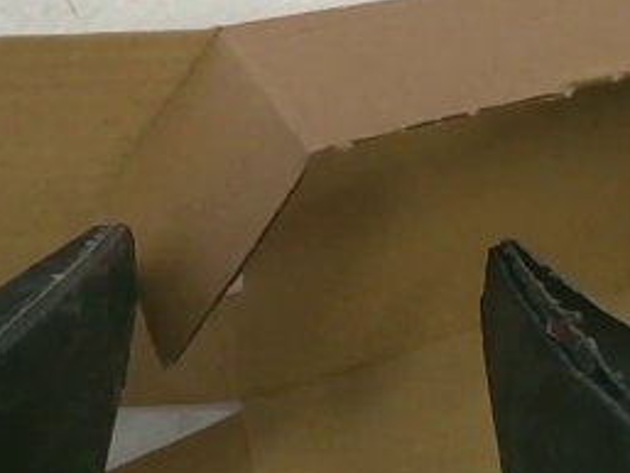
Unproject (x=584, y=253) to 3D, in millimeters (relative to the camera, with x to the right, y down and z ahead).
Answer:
(74, 4, 264)

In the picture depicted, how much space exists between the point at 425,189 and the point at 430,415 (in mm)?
57

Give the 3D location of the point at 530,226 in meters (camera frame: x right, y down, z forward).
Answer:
(0.058, -0.003, 0.257)

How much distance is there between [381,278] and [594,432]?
16.1cm

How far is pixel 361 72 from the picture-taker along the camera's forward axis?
0.459 ft

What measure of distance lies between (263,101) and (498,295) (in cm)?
4.2

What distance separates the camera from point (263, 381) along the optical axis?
0.770 ft

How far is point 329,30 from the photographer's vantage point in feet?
0.497

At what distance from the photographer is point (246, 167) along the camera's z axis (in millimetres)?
139

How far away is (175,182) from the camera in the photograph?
0.531 feet

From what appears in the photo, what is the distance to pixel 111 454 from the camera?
0.728 feet

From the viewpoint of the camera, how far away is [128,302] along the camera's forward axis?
147 mm

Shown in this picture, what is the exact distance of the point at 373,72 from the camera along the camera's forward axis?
0.460 feet

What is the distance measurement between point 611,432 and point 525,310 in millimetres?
34

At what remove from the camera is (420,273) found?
24.8cm

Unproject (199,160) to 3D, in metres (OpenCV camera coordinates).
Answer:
(-0.018, -0.012, 0.154)

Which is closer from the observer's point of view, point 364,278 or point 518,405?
point 518,405

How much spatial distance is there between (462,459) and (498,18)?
129mm
